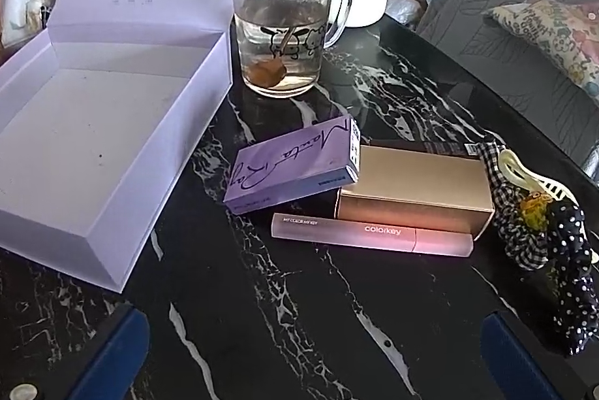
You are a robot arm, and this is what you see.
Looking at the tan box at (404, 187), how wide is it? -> 2.0 in
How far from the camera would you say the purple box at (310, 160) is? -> 9.6 in
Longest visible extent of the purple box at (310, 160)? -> 3.6 in
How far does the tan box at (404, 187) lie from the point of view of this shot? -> 9.6 in
